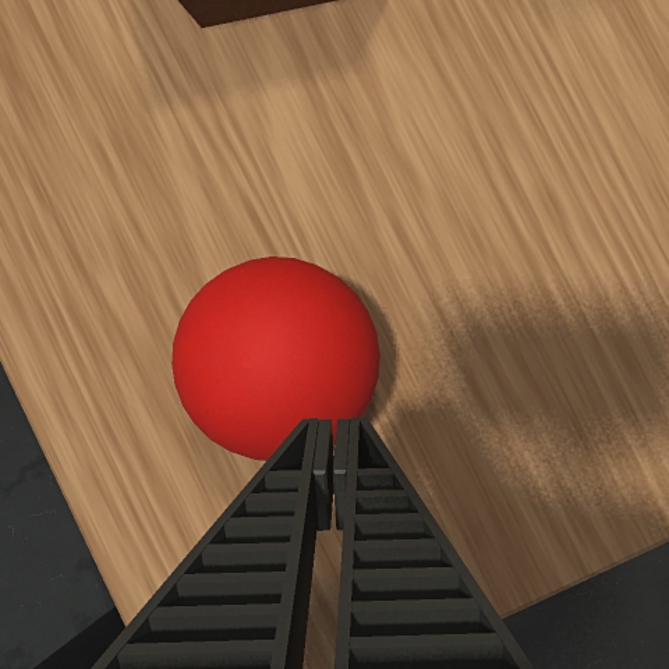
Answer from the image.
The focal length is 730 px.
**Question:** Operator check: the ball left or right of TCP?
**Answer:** left

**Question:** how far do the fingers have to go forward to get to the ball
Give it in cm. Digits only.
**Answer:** 4.0

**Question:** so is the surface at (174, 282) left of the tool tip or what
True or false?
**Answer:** true

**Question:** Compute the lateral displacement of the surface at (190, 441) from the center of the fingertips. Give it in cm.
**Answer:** left: 5.4

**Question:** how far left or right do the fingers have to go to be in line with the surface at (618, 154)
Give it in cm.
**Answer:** right: 8.3

